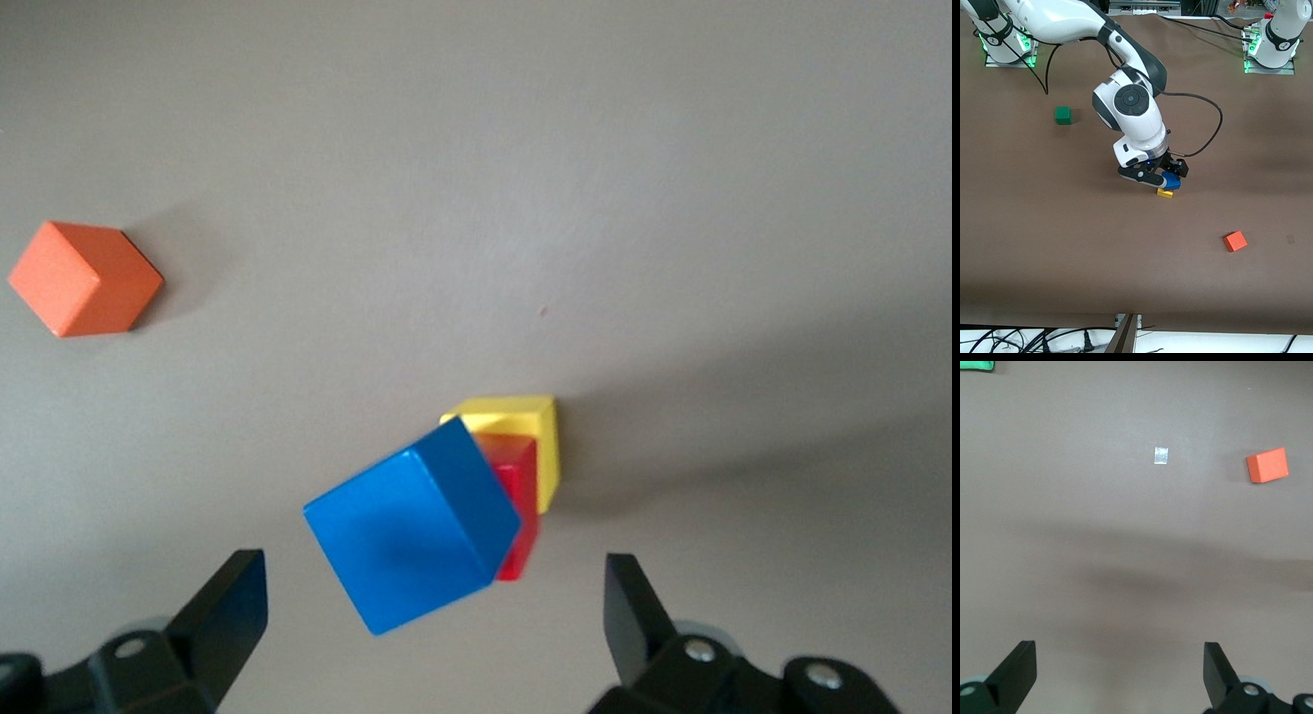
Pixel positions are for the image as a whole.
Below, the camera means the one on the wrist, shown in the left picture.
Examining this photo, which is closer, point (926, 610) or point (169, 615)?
point (926, 610)

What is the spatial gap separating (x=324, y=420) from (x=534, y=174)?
0.190 metres

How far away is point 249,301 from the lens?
0.359m

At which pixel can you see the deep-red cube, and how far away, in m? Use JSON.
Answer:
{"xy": [525, 486], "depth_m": 0.227}

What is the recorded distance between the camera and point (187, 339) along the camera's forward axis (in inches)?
14.74

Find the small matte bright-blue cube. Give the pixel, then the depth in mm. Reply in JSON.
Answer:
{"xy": [413, 523], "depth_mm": 174}

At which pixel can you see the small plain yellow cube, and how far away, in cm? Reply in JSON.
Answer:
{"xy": [524, 432], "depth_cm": 26.4}

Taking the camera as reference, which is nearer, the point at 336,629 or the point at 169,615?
the point at 336,629

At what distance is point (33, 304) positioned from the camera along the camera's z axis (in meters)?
0.337

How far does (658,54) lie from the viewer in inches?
11.15

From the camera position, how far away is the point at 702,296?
29.0 centimetres

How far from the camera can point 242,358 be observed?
1.197 feet

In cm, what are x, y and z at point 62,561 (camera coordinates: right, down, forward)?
(-31.1, 15.1, 42.5)

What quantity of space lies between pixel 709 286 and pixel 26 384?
46.5 cm

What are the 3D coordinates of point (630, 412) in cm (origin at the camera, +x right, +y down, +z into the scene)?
(8.0, 2.8, 30.6)

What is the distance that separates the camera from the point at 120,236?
14.57 inches

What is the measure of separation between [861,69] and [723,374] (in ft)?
0.504

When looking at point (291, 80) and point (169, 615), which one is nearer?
point (291, 80)

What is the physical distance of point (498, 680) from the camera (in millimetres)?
344

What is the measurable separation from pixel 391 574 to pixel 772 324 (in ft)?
0.718
